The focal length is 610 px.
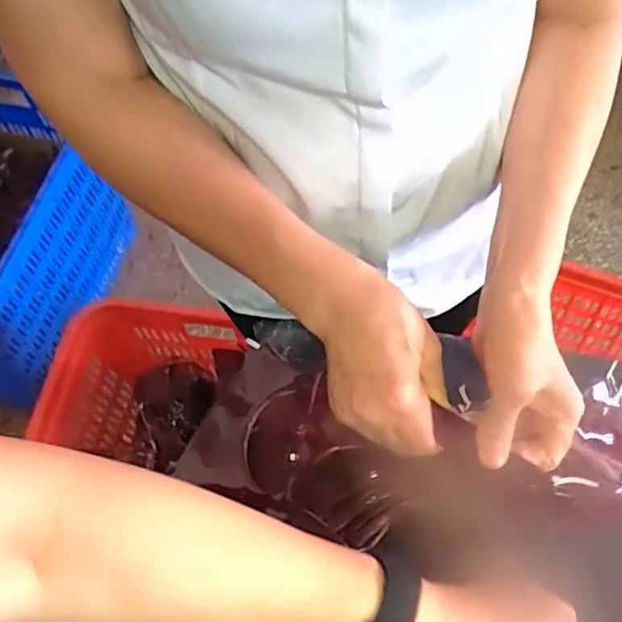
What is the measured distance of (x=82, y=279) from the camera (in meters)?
1.467

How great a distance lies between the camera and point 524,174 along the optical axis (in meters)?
0.421

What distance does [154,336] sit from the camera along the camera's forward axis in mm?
1221

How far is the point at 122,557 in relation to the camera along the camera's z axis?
10.86 inches

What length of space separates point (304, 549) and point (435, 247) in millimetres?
284

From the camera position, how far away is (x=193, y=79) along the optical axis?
417mm

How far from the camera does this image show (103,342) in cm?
129.3

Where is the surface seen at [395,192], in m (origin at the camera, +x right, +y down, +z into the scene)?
(0.062, -0.075, 0.433)

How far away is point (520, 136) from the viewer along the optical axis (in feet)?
1.429

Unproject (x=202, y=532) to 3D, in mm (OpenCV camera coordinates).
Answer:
(-50, 109, 289)

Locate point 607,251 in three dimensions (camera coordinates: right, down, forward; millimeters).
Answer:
(714, -136, 1405)

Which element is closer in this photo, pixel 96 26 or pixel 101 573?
pixel 101 573

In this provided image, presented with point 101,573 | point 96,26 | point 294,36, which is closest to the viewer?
point 101,573

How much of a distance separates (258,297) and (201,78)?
0.675 feet

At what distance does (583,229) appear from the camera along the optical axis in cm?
143.7

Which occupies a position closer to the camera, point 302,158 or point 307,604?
point 307,604

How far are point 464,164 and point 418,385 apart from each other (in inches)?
6.36

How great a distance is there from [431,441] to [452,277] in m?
0.226

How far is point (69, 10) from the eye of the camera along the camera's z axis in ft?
1.283

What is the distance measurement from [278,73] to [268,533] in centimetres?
25.6

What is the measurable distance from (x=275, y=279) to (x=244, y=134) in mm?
97

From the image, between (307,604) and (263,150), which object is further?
(263,150)

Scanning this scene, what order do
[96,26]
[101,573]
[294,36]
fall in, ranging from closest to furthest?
[101,573]
[294,36]
[96,26]
